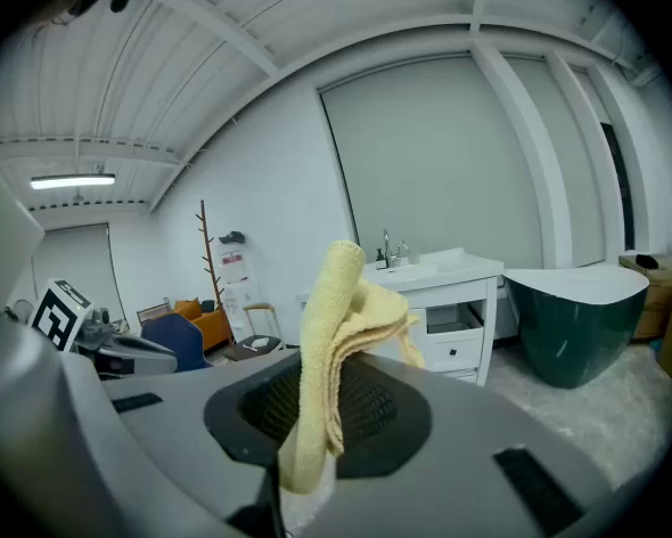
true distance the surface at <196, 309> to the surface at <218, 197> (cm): 143
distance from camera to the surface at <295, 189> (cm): 141
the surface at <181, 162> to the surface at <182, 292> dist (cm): 219
